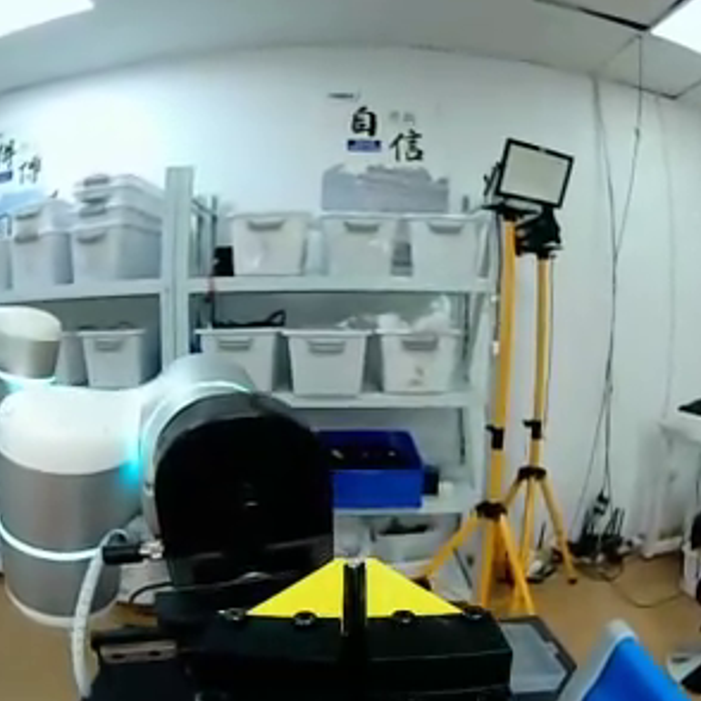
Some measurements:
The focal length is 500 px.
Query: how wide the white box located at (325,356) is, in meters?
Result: 0.244 m
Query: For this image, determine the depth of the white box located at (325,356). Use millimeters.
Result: 1705 mm
